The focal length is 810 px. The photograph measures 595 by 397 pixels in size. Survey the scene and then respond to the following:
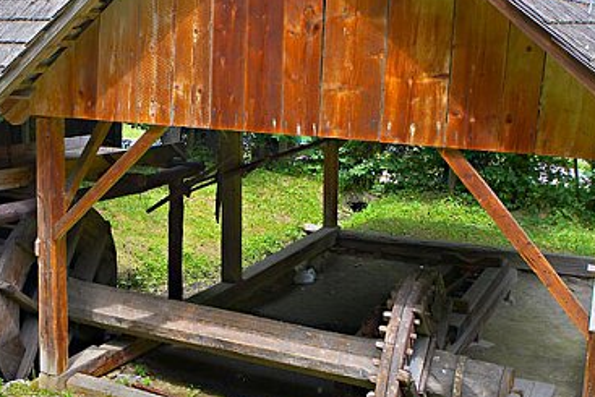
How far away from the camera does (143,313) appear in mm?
6710

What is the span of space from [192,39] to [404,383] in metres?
2.71

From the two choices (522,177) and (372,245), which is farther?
(522,177)

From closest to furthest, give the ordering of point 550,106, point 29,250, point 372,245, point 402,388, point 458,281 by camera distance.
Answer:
point 550,106, point 402,388, point 29,250, point 458,281, point 372,245

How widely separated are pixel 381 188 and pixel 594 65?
42.7 ft

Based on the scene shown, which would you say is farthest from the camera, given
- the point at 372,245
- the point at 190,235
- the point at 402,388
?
the point at 190,235

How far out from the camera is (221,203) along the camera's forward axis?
9870 mm

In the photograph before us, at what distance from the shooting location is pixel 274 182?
17.7m

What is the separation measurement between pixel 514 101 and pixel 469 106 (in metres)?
0.24

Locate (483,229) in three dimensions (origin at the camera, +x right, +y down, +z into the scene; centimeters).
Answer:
(312, 52, 1469)

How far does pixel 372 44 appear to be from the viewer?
16.2 feet

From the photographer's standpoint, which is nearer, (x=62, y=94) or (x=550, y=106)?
(x=550, y=106)

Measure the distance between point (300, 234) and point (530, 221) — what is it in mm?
4279

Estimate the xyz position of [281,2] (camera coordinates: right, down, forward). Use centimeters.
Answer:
(-11, -123, 510)

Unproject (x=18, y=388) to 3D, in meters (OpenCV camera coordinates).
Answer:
(-2.27, 1.56, 6.41)

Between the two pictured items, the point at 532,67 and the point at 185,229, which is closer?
the point at 532,67

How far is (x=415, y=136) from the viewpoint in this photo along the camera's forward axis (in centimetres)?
489

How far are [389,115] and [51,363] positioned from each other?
3503mm

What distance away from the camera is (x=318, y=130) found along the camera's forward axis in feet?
16.8

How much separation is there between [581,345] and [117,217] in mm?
8492

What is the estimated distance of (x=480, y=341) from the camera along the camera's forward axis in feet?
26.3

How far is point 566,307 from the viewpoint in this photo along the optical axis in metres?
4.86

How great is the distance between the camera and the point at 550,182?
54.0 ft
